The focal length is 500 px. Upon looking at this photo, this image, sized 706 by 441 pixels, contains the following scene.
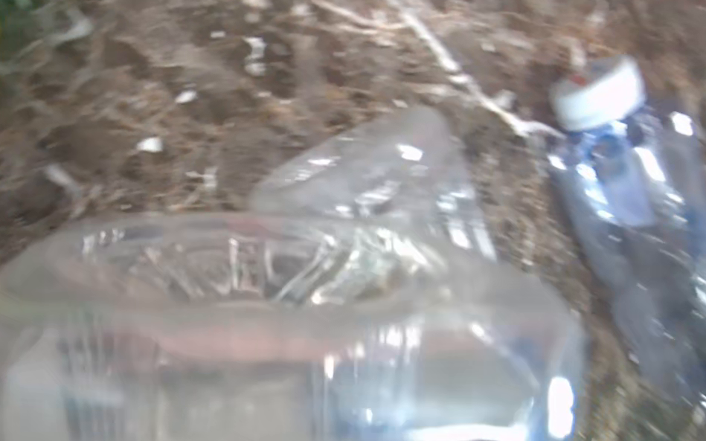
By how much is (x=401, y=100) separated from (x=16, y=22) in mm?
147

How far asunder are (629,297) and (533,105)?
0.355 feet

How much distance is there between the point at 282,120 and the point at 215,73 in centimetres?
2.9

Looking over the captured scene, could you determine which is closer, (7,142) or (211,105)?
(7,142)

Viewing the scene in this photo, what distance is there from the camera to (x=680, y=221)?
268 mm

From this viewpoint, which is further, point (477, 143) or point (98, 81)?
point (477, 143)

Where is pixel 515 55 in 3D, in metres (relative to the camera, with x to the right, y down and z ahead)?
(0.076, -0.075, 0.282)

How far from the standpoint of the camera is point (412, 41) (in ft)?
0.762

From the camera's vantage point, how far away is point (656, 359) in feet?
1.026

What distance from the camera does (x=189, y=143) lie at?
15.7 centimetres

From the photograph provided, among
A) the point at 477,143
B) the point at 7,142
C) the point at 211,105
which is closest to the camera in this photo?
the point at 7,142

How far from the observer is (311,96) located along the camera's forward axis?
0.192 meters

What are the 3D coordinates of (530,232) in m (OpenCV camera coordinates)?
(0.085, 0.007, 0.278)

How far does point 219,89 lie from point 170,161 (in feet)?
0.098

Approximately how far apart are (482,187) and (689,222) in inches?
3.71

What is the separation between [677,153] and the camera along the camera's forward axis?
10.33 inches

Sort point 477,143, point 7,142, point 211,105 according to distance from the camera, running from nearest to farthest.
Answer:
point 7,142 < point 211,105 < point 477,143

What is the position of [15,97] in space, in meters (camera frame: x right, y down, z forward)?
(-0.092, -0.032, 0.124)

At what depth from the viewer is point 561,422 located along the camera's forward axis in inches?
11.10

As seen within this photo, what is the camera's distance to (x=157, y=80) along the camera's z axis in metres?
0.152

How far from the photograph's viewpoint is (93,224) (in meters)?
0.133

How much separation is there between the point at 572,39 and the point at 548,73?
32 millimetres
